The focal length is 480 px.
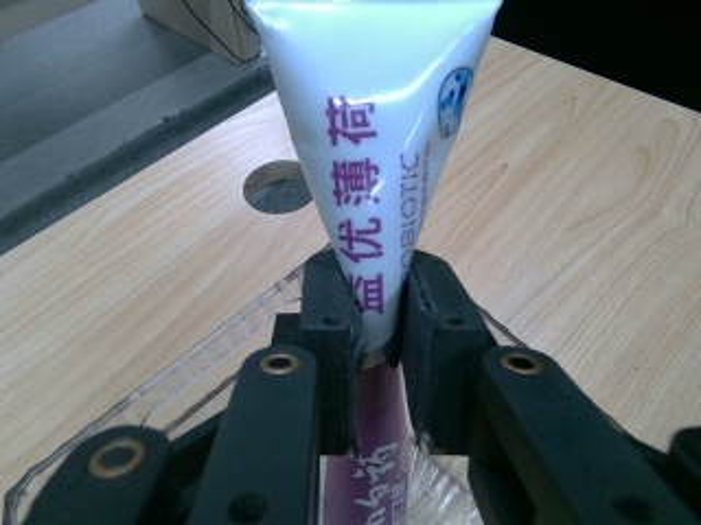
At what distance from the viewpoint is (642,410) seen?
0.716 ft

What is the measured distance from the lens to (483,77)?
14.88 inches

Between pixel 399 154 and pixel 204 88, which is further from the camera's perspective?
pixel 204 88

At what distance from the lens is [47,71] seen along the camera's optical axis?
1483 mm

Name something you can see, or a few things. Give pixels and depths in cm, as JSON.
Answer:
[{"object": "toothpaste tube", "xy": [375, 165], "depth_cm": 7.9}]

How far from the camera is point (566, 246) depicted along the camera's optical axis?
0.276 meters

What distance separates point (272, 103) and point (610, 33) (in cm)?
102.6

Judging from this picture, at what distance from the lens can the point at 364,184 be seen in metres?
0.080

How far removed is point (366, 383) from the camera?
3.75 inches

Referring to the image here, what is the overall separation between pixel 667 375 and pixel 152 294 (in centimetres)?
26.2

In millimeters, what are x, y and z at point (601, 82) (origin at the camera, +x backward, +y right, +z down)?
(-371, 190, -138)

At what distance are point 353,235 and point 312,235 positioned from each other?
7.85 inches

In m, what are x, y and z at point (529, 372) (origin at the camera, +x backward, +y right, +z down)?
(-0.071, 0.026, 0.016)

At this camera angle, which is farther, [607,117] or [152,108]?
[152,108]

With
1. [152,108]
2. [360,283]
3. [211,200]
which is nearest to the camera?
[360,283]

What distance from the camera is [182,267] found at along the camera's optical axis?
269 millimetres

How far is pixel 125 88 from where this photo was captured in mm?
1414

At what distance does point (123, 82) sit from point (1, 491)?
1510 millimetres
